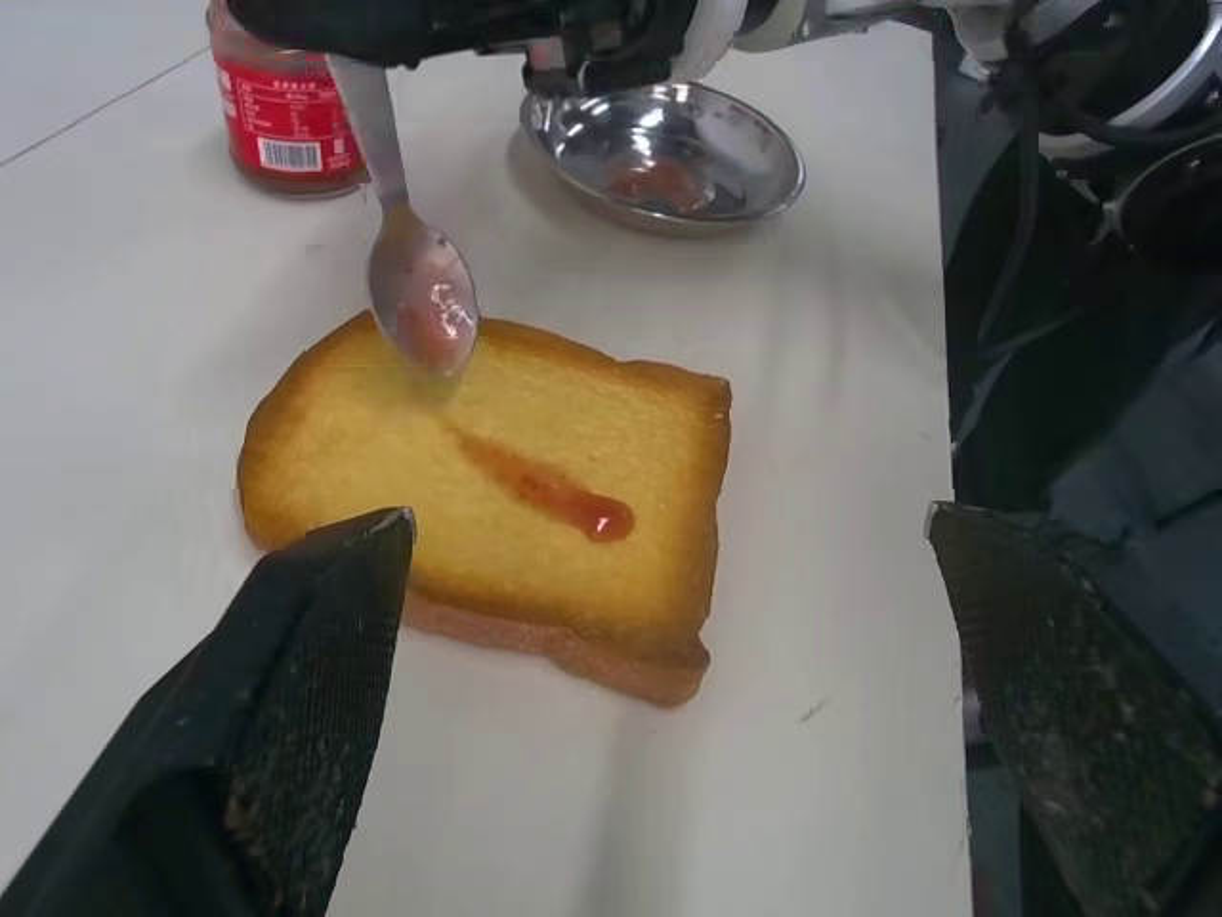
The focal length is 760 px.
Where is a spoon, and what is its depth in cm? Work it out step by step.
Pixel: (422, 291)
Opposite edges: (381, 69), (436, 374)
Size in the image = sqrt((436 - 381)^2 + (374 - 69)^2) = 310 px
Actual size ≈ 7.5 cm
Distance = focal length * actual size / size in the image = 760 * 7.5 / 310 = 18.4 cm
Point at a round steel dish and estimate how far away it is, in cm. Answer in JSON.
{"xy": [676, 161], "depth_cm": 38.3}
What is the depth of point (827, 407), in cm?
28.8
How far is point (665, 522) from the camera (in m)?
0.21
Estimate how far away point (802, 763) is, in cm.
19.7
